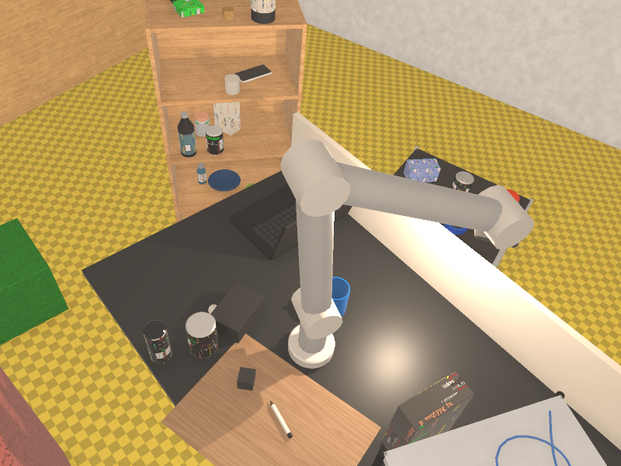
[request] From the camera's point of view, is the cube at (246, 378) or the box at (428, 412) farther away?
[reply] cube
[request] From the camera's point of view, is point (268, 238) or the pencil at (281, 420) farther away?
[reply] point (268, 238)
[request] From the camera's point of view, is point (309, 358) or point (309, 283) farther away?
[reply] point (309, 358)
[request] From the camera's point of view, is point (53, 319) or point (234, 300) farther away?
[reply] point (53, 319)
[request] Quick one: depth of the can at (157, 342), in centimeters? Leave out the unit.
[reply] 128
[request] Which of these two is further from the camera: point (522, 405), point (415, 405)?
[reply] point (522, 405)
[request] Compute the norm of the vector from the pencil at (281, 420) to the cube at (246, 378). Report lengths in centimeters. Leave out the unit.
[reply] 13
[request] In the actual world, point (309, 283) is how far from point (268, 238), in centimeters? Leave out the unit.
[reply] 53
